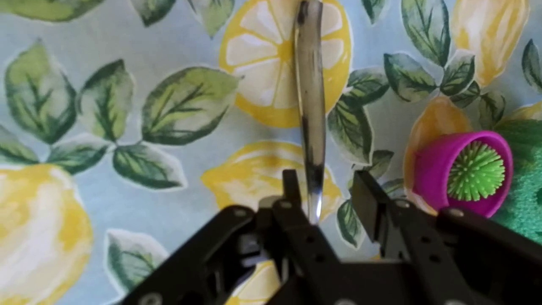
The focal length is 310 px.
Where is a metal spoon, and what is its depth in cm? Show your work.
Position in the image: (313, 106)
Opposite edges: (299, 112), (324, 112)
Span in the image = 324 − 299 = 25 px
Real span ≈ 1.4 cm
Distance = focal length × real span ÷ span in the image = 310 × 1.4 ÷ 25 = 17.4 cm
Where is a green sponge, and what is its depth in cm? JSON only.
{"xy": [525, 182], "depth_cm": 19.8}
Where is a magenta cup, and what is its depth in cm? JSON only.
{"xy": [430, 173], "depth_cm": 19.1}
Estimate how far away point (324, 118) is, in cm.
17.3
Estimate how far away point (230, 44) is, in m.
0.16
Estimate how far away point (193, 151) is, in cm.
16.1
